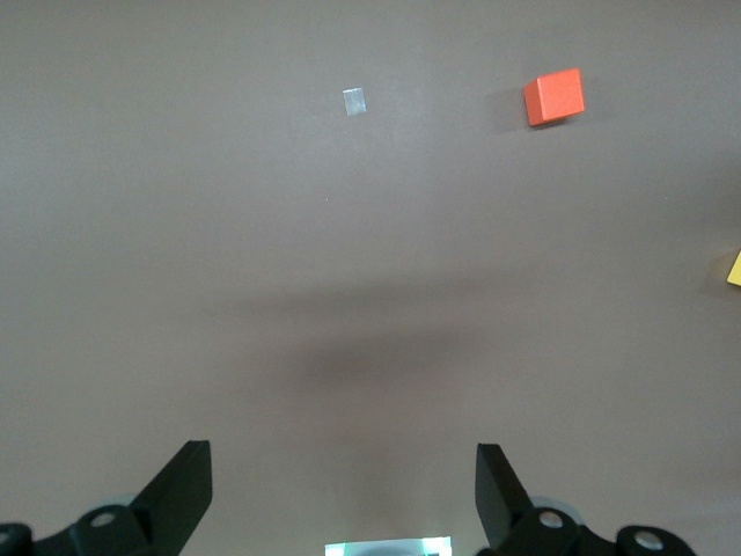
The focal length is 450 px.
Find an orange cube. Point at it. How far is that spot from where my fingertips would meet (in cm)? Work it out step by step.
Where the fingertips would meet: at (346, 452), depth ≈ 16.4 cm
Orange cube: at (554, 97), depth ≈ 51.6 cm
Forward = object depth - fingertip depth = 51.6 - 16.4 = 35.2 cm
Right of the fingertips ≈ 21.9 cm
Down from the fingertips ≈ -27.7 cm
Straight-line distance = sqrt(forward^2 + right^2 + down^2) = sqrt(35.2^2 + 21.9^2 + (-27.7)^2) = 49.9 cm
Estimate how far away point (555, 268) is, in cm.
60.4
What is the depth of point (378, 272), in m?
0.603
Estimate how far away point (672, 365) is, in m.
0.633
